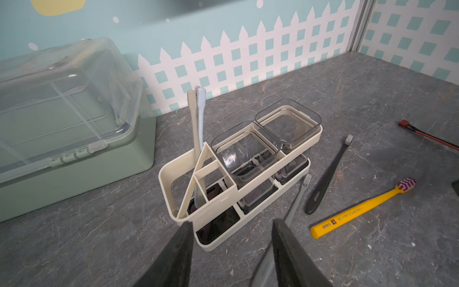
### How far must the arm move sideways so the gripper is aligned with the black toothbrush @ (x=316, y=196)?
Maybe 5.4 in to the right.

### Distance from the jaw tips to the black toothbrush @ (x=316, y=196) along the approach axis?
5.1 in in the pointing direction.

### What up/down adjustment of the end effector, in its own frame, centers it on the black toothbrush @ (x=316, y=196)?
Move 4.2 in down.

